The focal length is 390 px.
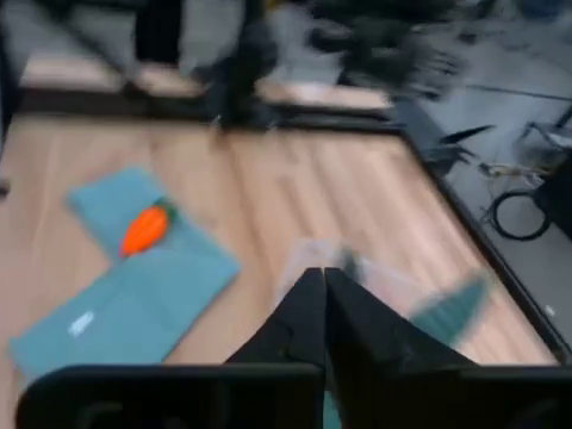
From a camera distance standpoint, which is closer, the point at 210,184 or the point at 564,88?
the point at 210,184

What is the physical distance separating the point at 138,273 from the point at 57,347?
0.361 ft

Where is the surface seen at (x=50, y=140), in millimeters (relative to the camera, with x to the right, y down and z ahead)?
(-353, -112, 584)

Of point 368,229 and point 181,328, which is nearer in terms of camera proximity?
point 181,328

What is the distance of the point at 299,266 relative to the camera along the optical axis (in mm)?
543

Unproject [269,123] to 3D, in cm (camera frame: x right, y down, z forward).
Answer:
(-3.0, -17.0, 72.8)

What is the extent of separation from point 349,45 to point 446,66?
12.0 centimetres

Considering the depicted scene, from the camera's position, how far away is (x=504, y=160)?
255.3 cm

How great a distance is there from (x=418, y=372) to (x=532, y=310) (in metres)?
0.658

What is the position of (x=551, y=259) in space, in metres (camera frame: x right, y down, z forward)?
(1.435, 0.242, 2.063)

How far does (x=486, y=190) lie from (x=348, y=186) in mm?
1927

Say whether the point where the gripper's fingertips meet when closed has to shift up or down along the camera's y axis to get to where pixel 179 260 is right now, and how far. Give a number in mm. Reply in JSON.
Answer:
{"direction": "down", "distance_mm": 38}

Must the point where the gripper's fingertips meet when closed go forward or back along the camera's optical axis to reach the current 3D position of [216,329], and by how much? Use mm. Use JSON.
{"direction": "forward", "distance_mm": 339}

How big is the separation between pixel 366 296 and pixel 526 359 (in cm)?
58.0

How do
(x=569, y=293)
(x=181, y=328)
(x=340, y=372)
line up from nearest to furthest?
1. (x=340, y=372)
2. (x=181, y=328)
3. (x=569, y=293)

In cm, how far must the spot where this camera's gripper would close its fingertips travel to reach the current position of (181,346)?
36.3

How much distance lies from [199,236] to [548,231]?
2384 millimetres

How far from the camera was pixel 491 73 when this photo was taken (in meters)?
3.646

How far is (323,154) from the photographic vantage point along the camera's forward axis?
74.5cm

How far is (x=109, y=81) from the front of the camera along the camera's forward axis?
2.292ft

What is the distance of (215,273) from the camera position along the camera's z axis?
48.6 cm

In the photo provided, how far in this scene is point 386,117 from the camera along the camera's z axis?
2.828 ft

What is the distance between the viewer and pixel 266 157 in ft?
2.268

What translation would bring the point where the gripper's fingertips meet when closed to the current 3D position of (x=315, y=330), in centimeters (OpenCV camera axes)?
(-0.7, 0.2, -4.0)

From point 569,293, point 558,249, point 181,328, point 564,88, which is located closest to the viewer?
point 181,328

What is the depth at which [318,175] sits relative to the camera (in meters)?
0.694

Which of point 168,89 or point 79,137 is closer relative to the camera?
point 79,137
